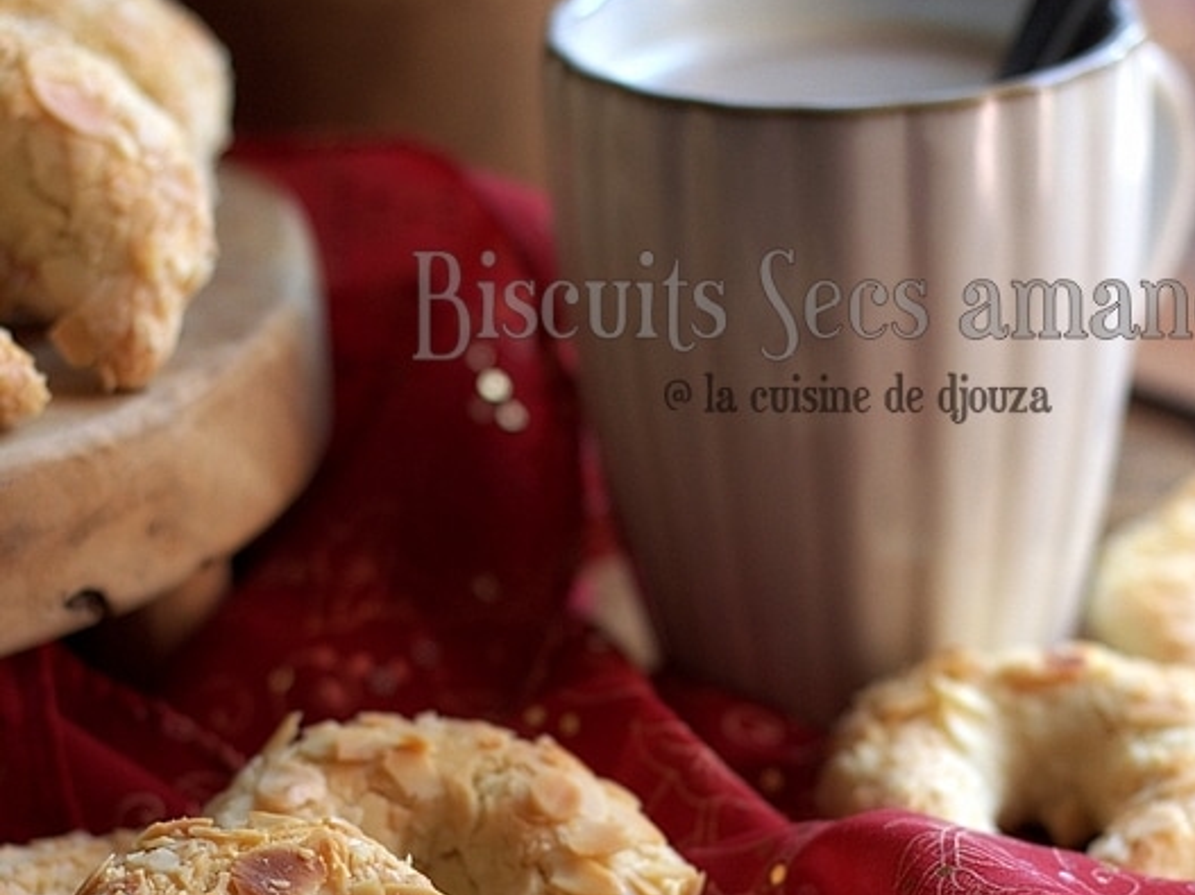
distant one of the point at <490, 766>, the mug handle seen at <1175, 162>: The mug handle seen at <1175, 162>.
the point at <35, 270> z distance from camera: 465 mm.
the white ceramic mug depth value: 471 mm.
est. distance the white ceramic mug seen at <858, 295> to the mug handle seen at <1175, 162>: 73 mm.
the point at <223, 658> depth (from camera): 504 mm.
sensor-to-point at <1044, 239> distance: 475 mm.
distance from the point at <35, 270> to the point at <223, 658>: 69 mm.
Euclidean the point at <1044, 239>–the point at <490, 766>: 109 mm.
